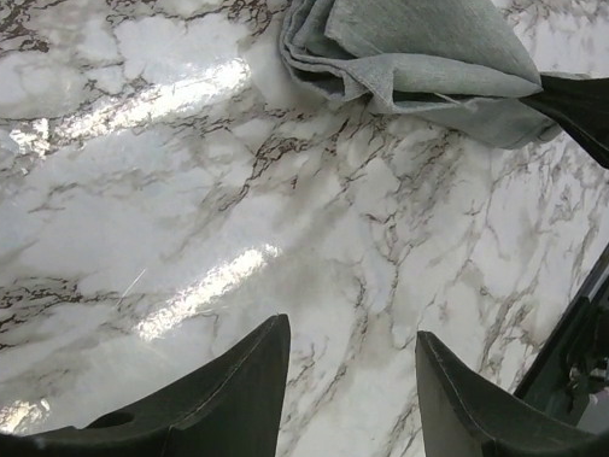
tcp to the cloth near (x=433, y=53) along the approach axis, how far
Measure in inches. 7.4
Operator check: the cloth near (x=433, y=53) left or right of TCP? right
